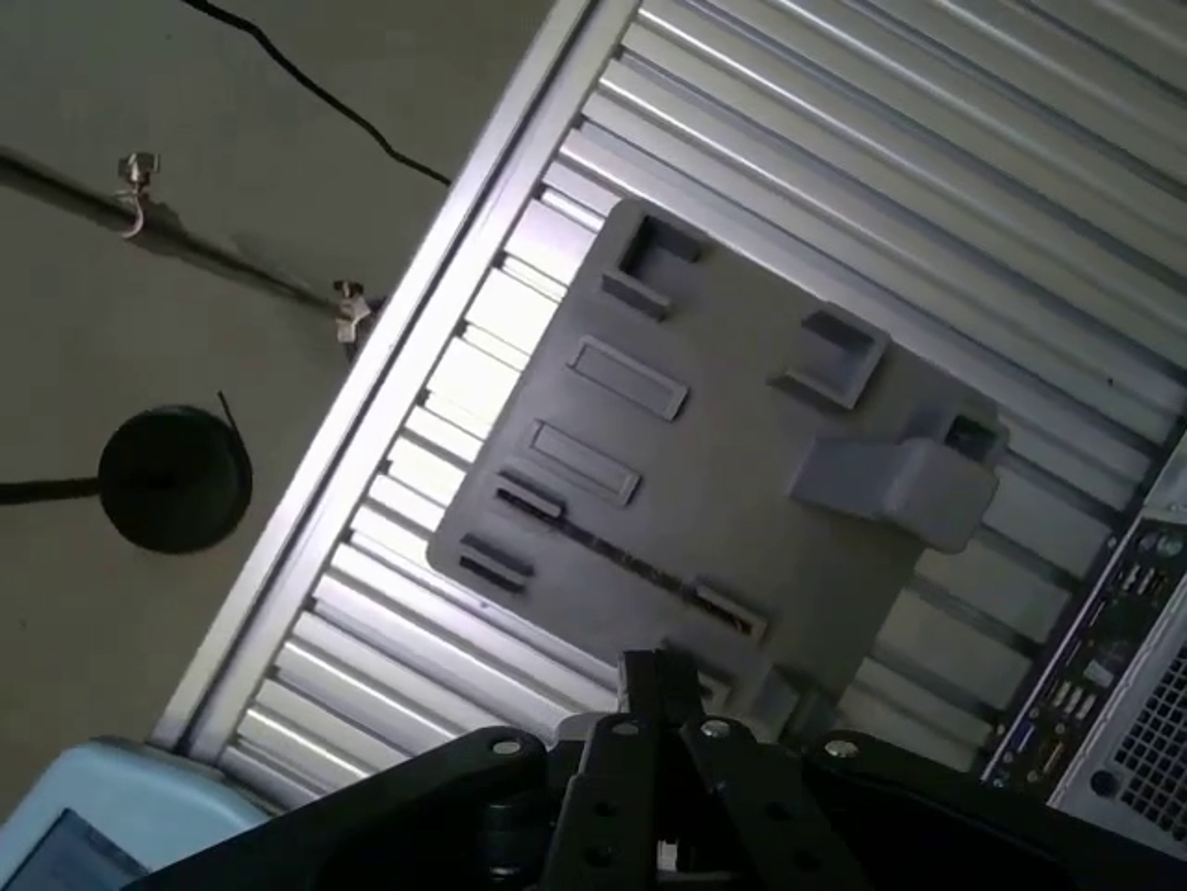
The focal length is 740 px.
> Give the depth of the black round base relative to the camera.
approx. 114.9 cm
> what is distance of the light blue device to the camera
approx. 33.7 cm
